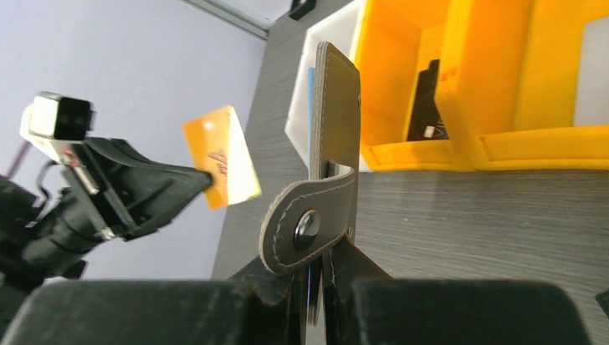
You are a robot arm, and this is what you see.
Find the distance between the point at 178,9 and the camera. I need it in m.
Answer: ~0.816 metres
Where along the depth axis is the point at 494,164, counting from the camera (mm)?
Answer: ~249 millimetres
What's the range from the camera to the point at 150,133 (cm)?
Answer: ~78.8 centimetres
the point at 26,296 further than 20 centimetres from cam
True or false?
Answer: true
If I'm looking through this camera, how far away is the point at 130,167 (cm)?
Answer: ~34.2 centimetres
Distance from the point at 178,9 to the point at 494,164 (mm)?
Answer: ~785 millimetres
